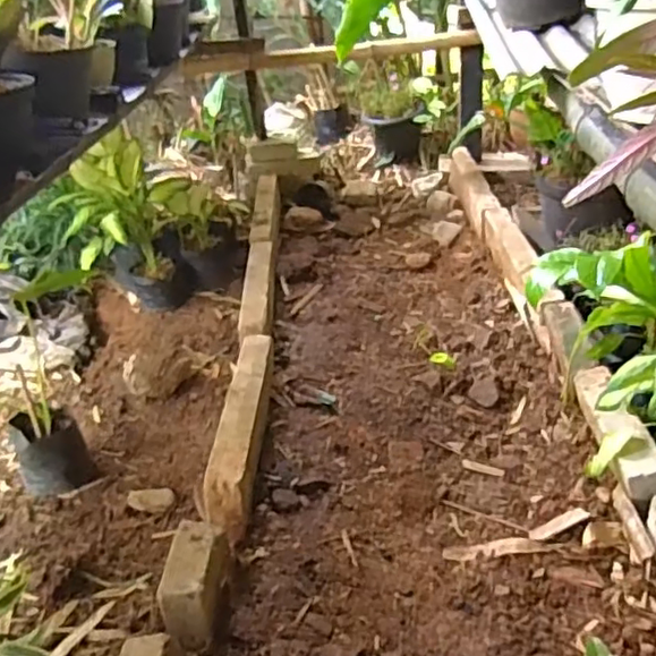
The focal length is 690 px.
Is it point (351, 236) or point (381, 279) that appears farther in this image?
point (351, 236)

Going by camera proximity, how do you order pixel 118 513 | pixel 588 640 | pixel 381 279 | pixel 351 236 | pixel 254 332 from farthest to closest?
pixel 351 236 > pixel 381 279 > pixel 254 332 > pixel 118 513 > pixel 588 640

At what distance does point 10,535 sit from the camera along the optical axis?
1428 mm

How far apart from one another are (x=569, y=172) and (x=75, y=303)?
1589 millimetres

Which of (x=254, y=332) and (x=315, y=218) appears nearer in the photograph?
(x=254, y=332)

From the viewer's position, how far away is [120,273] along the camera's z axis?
7.758ft

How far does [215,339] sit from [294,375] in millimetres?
393

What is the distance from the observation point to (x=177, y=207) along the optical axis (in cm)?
234.2

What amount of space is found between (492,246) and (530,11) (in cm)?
77.6

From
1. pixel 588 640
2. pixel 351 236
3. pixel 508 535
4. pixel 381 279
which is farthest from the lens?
pixel 351 236

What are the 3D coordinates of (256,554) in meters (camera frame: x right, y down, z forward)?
(-0.135, 0.428, 1.307)

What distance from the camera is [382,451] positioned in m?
1.550

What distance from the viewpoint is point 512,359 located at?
1749 mm

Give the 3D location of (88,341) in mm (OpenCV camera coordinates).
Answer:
(-712, 40, 2065)

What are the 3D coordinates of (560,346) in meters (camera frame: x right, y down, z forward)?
(0.563, 0.044, 1.675)

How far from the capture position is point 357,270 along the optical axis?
89.94 inches

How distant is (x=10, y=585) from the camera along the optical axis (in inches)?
36.89

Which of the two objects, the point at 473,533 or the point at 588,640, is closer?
the point at 588,640

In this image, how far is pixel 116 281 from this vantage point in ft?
7.871

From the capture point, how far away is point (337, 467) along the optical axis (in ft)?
4.970

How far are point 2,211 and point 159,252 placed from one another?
1.216 m

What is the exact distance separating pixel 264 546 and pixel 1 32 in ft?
3.266

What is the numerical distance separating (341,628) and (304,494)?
33.3 cm
